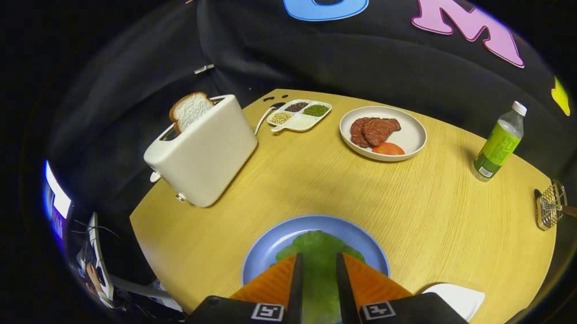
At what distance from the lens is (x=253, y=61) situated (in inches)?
29.30

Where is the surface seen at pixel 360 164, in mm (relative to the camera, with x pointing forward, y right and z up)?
(346, 139, -4)

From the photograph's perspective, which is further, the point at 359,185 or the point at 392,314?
the point at 359,185

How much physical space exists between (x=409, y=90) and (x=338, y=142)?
32.3cm

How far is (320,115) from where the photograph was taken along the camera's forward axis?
0.482m

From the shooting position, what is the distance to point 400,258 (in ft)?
0.640

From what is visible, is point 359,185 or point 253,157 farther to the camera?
point 253,157

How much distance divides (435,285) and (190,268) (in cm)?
41.3

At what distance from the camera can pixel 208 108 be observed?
0.340 meters

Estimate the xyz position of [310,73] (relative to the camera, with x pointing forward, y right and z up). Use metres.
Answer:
(0.633, 0.067, 0.388)

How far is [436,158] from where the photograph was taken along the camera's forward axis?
306 mm

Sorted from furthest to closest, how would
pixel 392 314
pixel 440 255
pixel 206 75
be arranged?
1. pixel 206 75
2. pixel 440 255
3. pixel 392 314

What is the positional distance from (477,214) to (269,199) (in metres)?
0.395

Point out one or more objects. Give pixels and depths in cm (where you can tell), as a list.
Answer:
- white toaster (204, 157): 31.8 cm
- small wire basket (550, 206)
- blue plate (269, 246): 24.2 cm
- leafy greens (320, 251)
- white tray (458, 299)
- green bottle (498, 143)

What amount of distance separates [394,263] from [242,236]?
0.817 ft

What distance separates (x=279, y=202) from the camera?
0.325 metres

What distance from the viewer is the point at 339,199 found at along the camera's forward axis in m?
0.299

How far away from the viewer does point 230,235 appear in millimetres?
297
